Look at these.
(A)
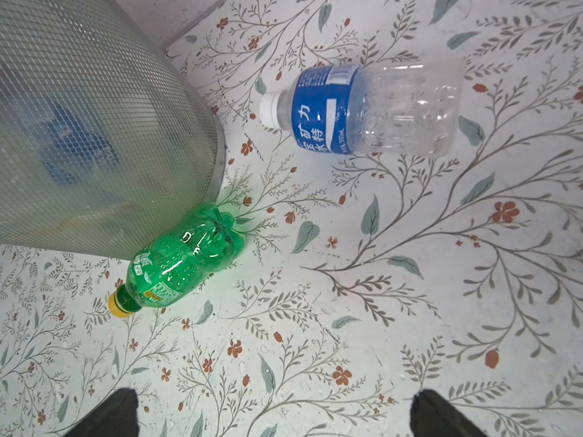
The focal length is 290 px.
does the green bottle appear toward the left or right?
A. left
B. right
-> A
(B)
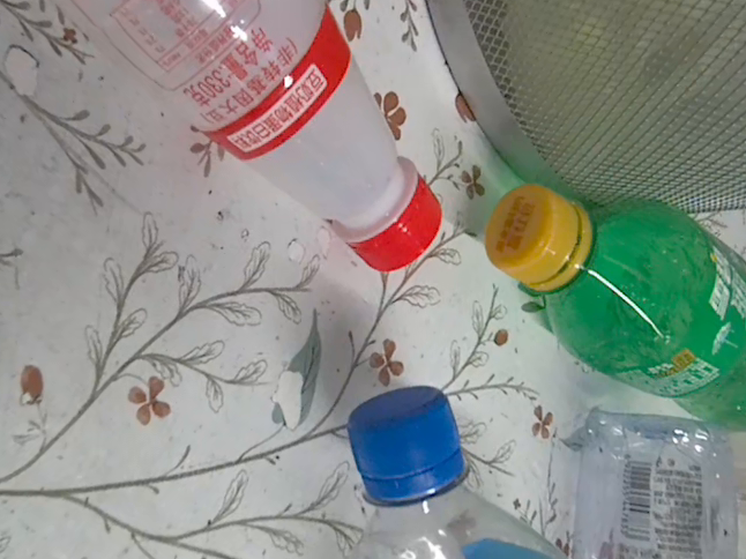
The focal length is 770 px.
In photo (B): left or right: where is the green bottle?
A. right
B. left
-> A
